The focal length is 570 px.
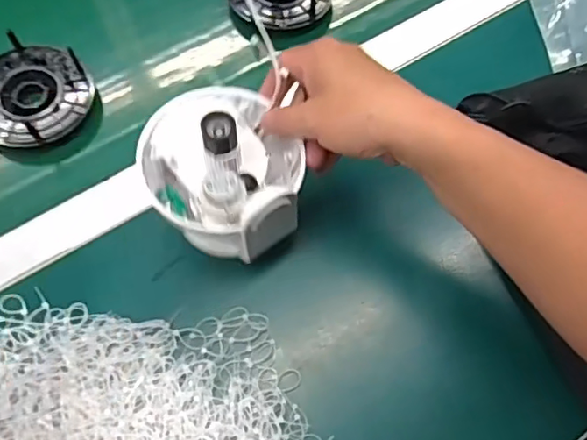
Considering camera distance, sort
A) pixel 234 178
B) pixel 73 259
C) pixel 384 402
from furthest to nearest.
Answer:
pixel 73 259 > pixel 384 402 > pixel 234 178

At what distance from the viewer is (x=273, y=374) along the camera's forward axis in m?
0.42

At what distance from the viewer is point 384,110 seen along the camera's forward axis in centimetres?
35.0

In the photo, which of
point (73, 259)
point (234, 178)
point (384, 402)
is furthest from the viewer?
point (73, 259)

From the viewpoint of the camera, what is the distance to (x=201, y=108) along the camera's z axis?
1.440 ft

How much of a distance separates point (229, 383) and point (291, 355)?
0.168 ft

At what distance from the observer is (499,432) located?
0.42 m

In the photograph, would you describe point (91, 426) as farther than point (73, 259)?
No

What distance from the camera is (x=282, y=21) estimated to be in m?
0.56

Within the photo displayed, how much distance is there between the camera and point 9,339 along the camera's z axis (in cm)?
43.2

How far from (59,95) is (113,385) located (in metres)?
0.26

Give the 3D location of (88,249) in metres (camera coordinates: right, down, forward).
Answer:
(-0.165, 0.026, 0.475)

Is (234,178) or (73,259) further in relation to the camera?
(73,259)

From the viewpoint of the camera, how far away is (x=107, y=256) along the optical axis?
47.0 cm

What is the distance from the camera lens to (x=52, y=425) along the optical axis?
387mm

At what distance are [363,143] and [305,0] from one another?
0.826 ft

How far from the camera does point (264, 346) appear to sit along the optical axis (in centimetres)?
43.3

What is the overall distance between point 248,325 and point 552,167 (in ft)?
0.80

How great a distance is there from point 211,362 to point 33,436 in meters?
0.12

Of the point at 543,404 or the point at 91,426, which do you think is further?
the point at 543,404

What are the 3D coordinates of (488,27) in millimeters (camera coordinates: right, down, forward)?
(203, -196, 586)

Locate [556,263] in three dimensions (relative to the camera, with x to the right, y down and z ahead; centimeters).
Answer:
(16.0, 2.7, 33.3)

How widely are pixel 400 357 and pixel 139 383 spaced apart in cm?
19.7
